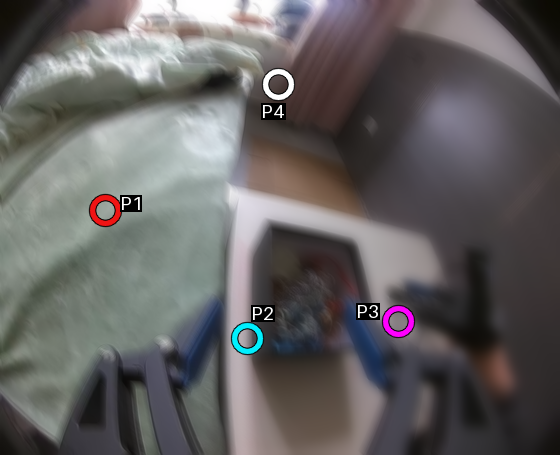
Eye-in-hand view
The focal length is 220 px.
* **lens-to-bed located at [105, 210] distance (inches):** 7
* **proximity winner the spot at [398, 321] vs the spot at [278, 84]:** spot at [398, 321]
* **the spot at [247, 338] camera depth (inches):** 7
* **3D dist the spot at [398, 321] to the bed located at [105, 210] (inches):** 16
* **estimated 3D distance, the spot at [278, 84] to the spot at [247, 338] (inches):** 61
